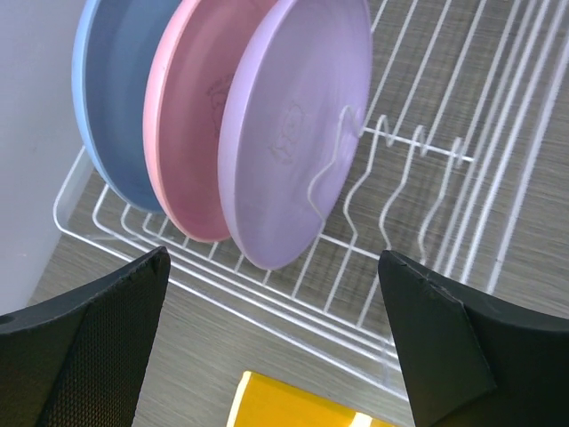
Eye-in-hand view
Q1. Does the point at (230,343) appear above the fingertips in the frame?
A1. No.

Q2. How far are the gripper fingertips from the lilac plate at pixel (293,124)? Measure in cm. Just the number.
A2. 12.8

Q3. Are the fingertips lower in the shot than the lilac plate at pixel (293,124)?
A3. Yes.

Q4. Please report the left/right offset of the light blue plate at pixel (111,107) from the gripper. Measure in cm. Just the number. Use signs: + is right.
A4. -10.8

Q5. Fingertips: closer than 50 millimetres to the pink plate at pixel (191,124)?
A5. No.

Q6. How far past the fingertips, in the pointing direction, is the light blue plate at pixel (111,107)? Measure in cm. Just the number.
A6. 11.7

